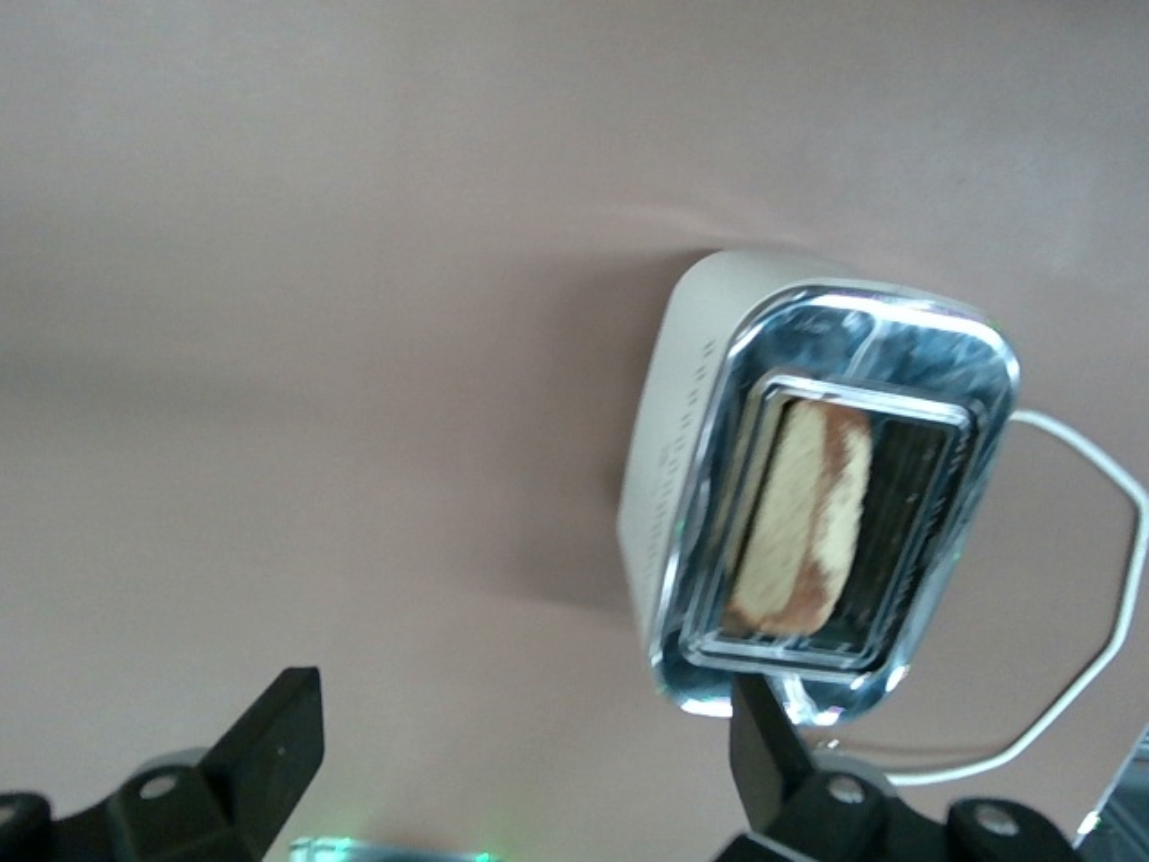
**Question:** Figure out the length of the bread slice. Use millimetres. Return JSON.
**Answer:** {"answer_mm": 112}

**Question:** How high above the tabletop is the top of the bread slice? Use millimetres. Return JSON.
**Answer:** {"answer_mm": 228}

